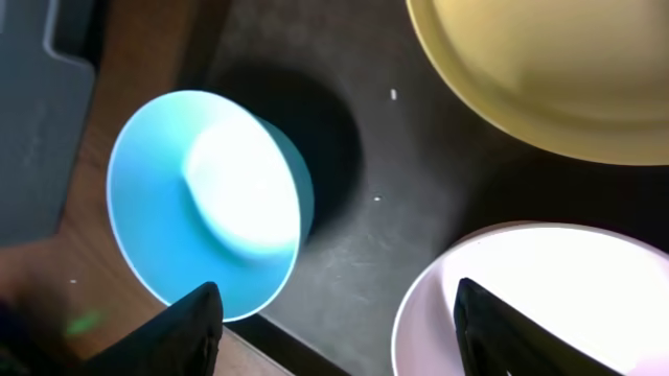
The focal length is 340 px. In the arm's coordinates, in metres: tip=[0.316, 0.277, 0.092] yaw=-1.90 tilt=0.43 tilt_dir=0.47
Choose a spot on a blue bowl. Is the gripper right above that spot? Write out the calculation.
Blue bowl: pixel (210, 189)
Where the gripper would land: (388, 227)
Error right in the picture ≈ -0.114 m
Error up in the picture ≈ 0.016 m
Picture right, in the arm's axes = (cos(yaw), sin(yaw)) = (cos(-1.90), sin(-1.90)) = (-0.323, -0.946)
Picture up, in the arm's axes = (-sin(yaw), cos(yaw)) = (0.946, -0.323)
Move = error right × picture right + error up × picture up = -0.114 × (-0.323, -0.946) + 0.016 × (0.946, -0.323) = (0.052, 0.103) m
Target = tip + move = (0.316, 0.277) + (0.052, 0.103) = (0.368, 0.380) m
Distance to move = √(0.052² + 0.103²) = 0.115 m
Lined up (within 0.02 m)? 0.115 ≥ 0.02, so no
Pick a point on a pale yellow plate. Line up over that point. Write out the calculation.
Pale yellow plate: pixel (554, 64)
Where the gripper would land: (388, 227)
Error right in the picture ≈ 0.073 m
Error up in the picture ≈ 0.083 m
Picture right, in the arm's axes = (cos(yaw), sin(yaw)) = (cos(-1.90), sin(-1.90)) = (-0.323, -0.946)
Picture up, in the arm's axes = (-sin(yaw), cos(yaw)) = (0.946, -0.323)
Move = error right × picture right + error up × picture up = 0.073 × (-0.323, -0.946) + 0.083 × (0.946, -0.323) = (0.055, -0.096) m
Target = tip + move = (0.316, 0.277) + (0.055, -0.096) = (0.371, 0.181) m
Distance to move = √(0.055² + (-0.096)²) = 0.111 m
Lined up before the move (within 0.02 m)? 0.111 ≥ 0.02, so no
